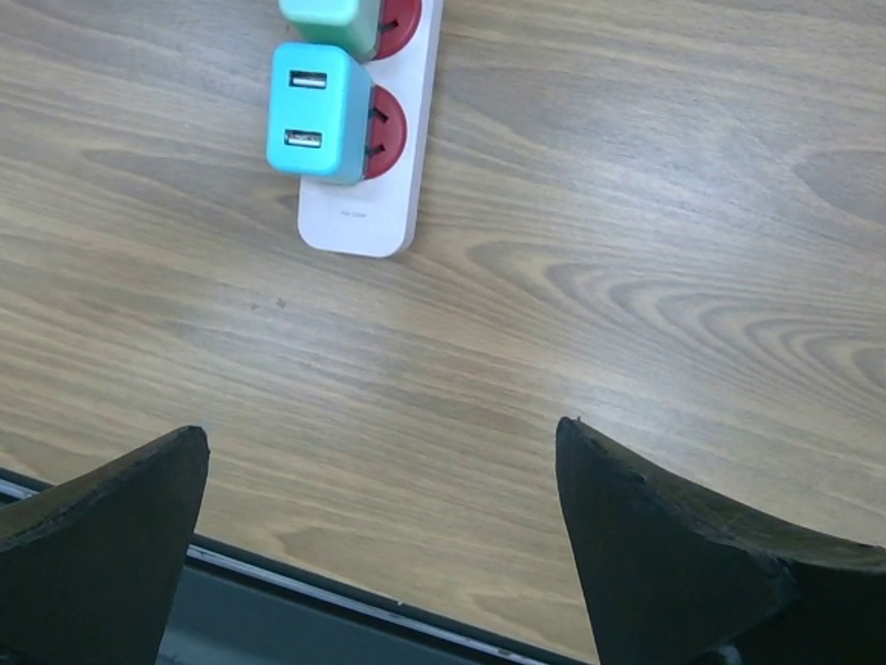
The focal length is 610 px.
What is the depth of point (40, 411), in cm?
32.2
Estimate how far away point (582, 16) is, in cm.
24.3
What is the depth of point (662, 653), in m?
0.088
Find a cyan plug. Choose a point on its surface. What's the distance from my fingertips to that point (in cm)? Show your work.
Where the fingertips would meet: pixel (378, 439), depth ≈ 14.9 cm
Cyan plug: pixel (321, 87), depth ≈ 19.3 cm
Ahead = object depth − fingertip depth = 19.3 − 14.9 = 4.4 cm
Right of the fingertips ≈ -2.0 cm
Down from the fingertips ≈ -10.7 cm
Total distance = √(ahead² + right² + down²) = √(4.4² + (-2.0)² + (-10.7)²) = 11.7 cm
